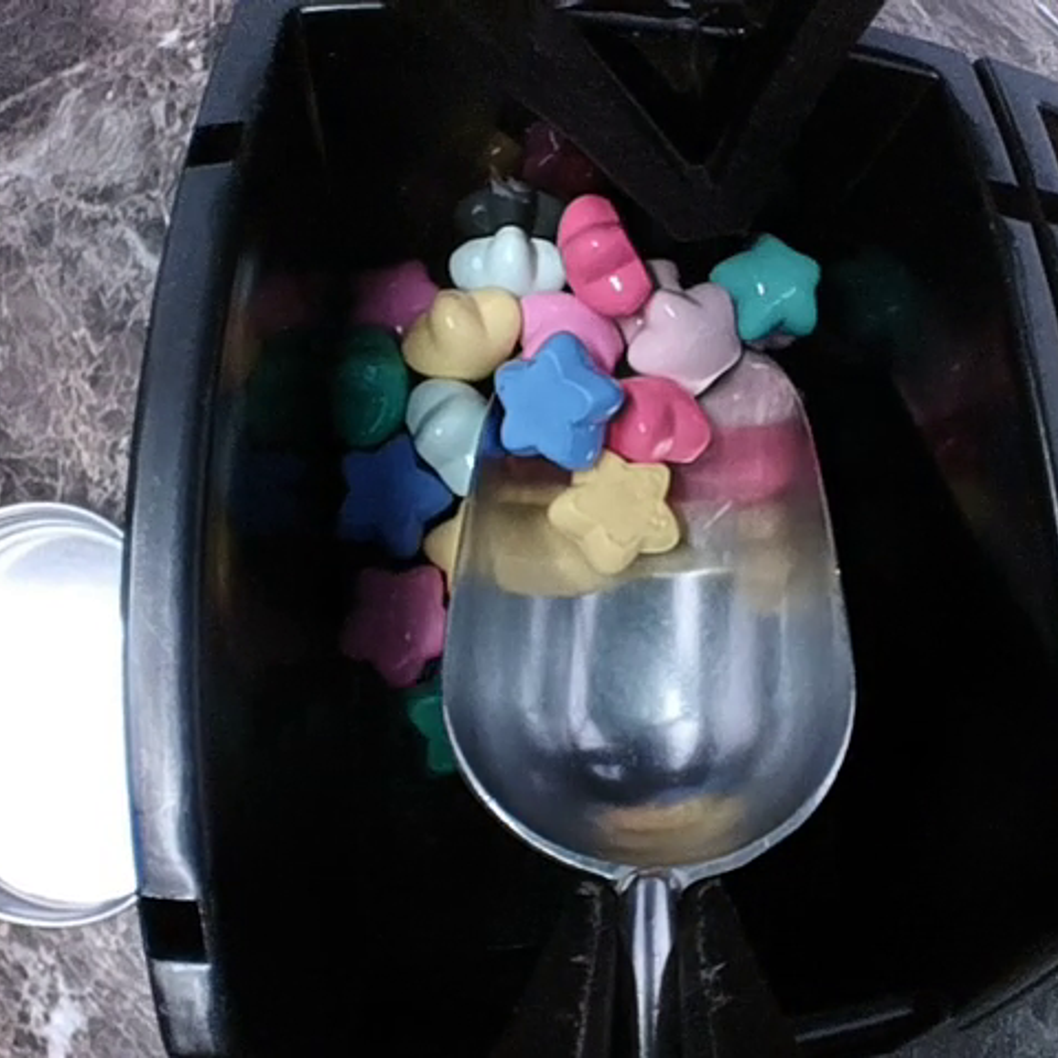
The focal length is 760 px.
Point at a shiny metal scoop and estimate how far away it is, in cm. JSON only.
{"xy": [651, 717], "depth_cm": 11.1}
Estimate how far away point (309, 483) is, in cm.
11.2
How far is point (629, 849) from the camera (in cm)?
9.0
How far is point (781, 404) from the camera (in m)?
0.136
